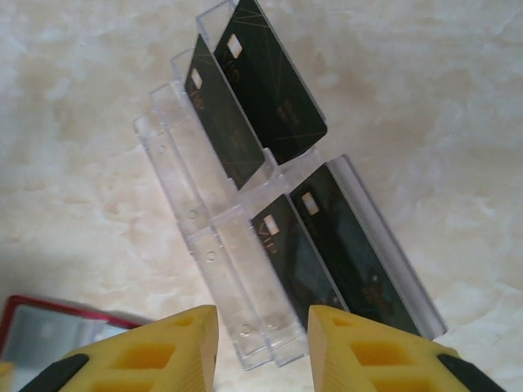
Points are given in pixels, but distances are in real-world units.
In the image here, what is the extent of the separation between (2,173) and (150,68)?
15.8 centimetres

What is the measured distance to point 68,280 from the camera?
258mm

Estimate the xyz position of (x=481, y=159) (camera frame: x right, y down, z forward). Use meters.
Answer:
(0.175, -0.032, 0.255)

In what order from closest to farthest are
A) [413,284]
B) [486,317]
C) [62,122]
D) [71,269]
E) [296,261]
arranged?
[413,284]
[296,261]
[486,317]
[71,269]
[62,122]

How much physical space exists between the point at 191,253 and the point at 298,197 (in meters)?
0.124

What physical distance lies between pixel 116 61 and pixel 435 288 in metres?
0.327

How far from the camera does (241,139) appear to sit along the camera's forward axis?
0.180 m

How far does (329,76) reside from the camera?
272mm

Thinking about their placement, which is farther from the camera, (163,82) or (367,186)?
(163,82)

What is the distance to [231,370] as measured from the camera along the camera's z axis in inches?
9.48

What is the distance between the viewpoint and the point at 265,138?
0.598 ft

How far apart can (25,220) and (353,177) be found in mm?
272

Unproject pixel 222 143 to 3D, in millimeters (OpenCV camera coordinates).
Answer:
(-24, -34, 196)

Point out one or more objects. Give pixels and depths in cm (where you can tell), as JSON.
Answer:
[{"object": "clear tiered rack", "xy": [204, 237]}, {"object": "card holder", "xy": [233, 237], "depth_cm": 25.6}]

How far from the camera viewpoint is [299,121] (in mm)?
162

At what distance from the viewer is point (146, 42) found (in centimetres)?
28.6

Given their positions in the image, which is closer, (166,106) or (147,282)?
(147,282)

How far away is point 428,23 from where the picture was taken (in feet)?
0.901
